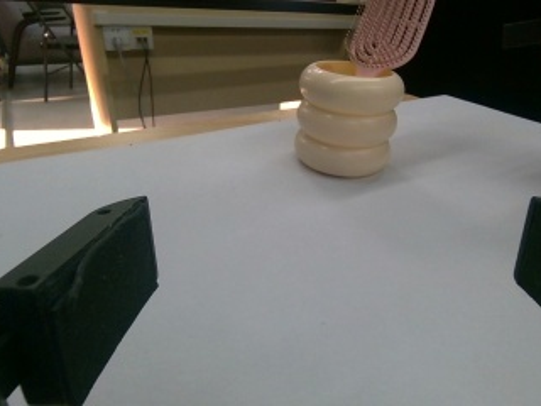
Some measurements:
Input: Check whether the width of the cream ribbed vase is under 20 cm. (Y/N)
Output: Y
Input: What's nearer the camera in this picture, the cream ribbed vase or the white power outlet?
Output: the cream ribbed vase
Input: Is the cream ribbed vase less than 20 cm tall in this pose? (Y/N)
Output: Y
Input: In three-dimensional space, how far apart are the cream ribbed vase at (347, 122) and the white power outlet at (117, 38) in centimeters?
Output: 136.7 cm
